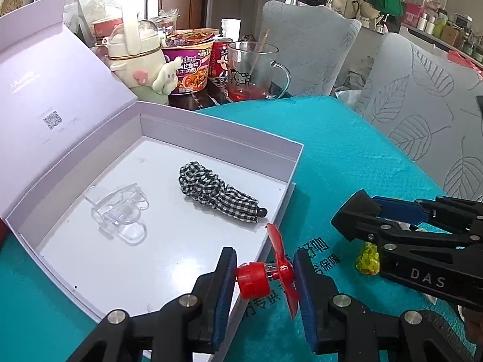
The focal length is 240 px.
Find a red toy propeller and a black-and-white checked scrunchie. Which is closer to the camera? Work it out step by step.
Red toy propeller: at (249, 279), depth ≈ 11.1 cm
Black-and-white checked scrunchie: at (220, 193), depth ≈ 21.4 cm
Comparison: 11.1 < 21.4
Closer to the camera: red toy propeller
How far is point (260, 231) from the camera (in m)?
0.224
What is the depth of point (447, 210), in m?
0.149
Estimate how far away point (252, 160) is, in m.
0.269
